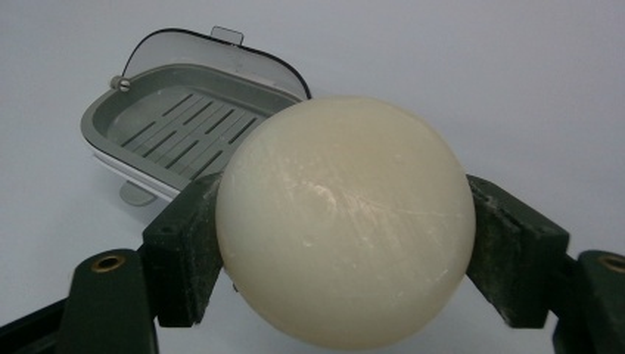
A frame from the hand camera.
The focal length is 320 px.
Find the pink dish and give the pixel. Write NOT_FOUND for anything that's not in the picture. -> NOT_FOUND
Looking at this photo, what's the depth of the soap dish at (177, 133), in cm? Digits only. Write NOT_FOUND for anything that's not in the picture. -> 18.1
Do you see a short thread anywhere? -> No.
